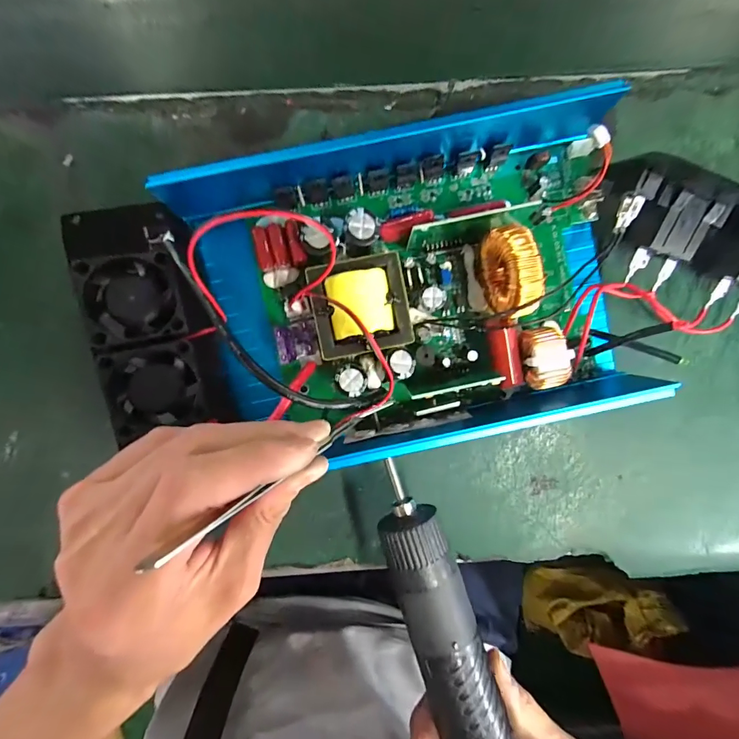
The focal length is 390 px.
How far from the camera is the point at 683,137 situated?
0.739 feet

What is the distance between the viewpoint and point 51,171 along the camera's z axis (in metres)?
0.220

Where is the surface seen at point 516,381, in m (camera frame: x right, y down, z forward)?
(0.074, 0.006, 0.197)

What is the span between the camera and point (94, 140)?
216 mm

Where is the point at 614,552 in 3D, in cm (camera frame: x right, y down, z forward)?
(15.3, 11.5, 24.6)

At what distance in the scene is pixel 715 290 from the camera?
221 millimetres

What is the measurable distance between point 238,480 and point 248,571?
0.179 feet

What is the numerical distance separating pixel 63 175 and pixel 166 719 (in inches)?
16.02

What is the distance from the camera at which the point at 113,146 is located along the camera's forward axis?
219mm

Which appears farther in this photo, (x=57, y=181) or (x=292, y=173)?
(x=57, y=181)

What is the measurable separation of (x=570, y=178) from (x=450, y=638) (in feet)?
0.785

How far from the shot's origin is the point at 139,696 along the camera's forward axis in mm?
170

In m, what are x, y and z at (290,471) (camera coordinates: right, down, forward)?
(-0.029, 0.037, 0.144)

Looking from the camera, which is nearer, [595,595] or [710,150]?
[710,150]

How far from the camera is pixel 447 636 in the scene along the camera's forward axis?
185 millimetres

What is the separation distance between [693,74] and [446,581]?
314mm

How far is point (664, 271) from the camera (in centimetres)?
21.5

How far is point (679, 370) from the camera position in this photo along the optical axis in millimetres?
239

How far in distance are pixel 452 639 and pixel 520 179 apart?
0.234 m

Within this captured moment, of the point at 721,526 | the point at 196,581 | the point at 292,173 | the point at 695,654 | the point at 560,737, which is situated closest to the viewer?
the point at 196,581

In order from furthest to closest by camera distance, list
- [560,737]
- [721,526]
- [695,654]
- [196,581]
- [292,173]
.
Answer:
[695,654]
[721,526]
[560,737]
[292,173]
[196,581]

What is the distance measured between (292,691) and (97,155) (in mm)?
400
